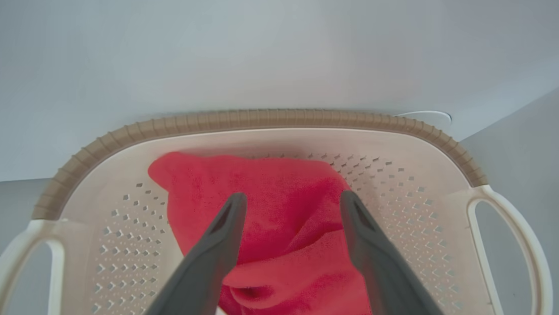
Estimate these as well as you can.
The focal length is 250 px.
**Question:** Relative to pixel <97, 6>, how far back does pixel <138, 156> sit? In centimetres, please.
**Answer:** about 8.7 cm

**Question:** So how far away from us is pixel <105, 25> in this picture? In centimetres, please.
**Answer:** about 9.9 cm

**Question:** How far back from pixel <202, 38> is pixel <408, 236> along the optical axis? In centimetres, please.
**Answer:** about 10.1 cm

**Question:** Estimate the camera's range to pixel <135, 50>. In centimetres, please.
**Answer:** about 11.0 cm

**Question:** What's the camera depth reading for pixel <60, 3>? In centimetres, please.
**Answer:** about 8.9 cm

